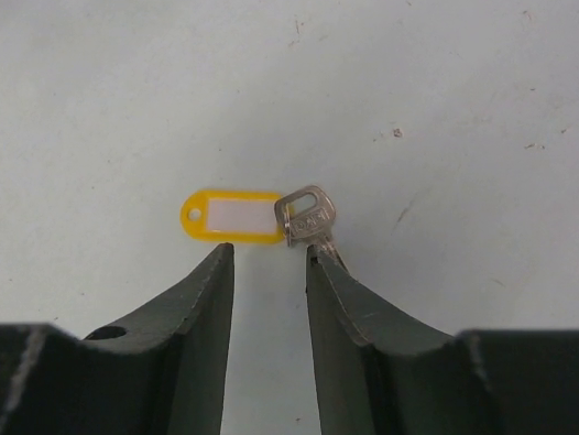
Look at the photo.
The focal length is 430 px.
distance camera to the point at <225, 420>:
7 inches.
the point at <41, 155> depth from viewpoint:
8 inches.
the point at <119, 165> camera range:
7 inches.
